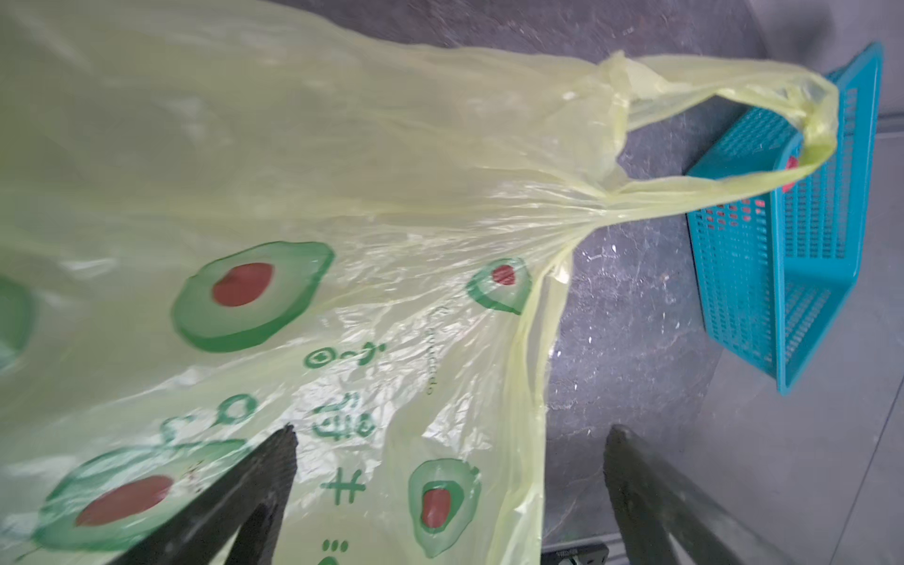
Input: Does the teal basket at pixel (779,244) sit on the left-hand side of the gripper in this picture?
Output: nope
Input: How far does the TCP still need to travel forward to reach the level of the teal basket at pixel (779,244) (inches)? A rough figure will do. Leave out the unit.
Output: 10
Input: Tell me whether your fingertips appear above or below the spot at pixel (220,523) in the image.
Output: above
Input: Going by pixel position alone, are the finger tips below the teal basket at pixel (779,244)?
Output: yep
